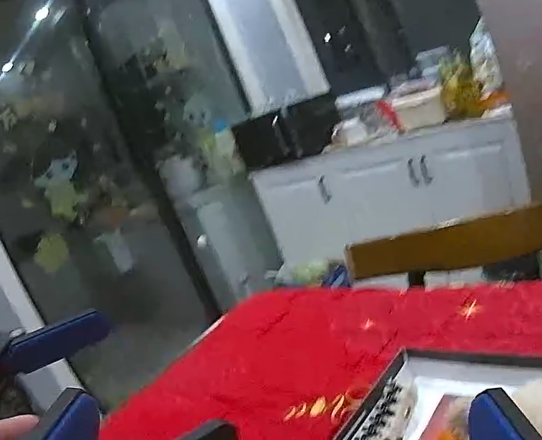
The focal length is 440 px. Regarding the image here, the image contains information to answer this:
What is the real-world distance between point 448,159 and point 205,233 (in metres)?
1.209

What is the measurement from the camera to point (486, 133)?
148.1 cm

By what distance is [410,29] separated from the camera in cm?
188.9

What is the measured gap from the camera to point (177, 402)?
0.530 metres

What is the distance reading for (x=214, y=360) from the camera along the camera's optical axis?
602 mm

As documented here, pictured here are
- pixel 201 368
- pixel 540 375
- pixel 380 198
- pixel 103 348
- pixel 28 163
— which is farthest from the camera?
pixel 380 198

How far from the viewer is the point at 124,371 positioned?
1741 millimetres

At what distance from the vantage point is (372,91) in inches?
80.49

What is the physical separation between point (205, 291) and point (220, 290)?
128 millimetres

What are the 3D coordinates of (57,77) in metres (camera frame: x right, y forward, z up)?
(-0.901, 1.652, 0.623)

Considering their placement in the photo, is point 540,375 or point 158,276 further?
point 158,276

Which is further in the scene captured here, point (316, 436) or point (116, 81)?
point (116, 81)

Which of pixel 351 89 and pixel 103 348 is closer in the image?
pixel 103 348

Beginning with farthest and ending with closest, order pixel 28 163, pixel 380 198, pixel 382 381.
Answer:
1. pixel 380 198
2. pixel 28 163
3. pixel 382 381

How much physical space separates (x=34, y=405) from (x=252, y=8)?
2202 millimetres

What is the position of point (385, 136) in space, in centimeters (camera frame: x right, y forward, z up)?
(47.8, 179.2, 35.6)

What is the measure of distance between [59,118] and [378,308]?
62.22 inches

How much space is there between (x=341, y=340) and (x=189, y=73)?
1994 millimetres

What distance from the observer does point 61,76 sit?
5.471 feet

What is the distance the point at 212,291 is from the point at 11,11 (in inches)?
64.33

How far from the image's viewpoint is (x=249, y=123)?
2111mm

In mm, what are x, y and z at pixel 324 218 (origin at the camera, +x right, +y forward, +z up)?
(251, 2080, 10)

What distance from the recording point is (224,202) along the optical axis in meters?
2.310
